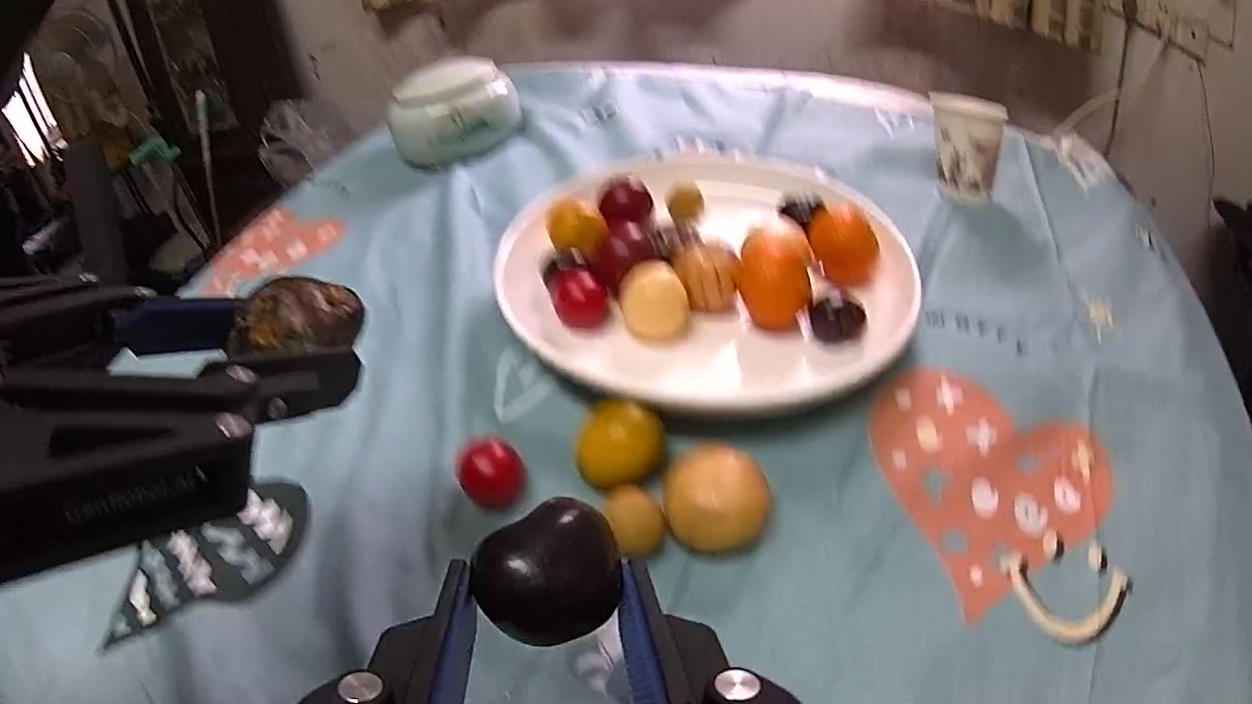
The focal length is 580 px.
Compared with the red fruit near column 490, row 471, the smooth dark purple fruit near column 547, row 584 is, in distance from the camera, closer.
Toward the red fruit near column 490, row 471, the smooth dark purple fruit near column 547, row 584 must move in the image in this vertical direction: up.
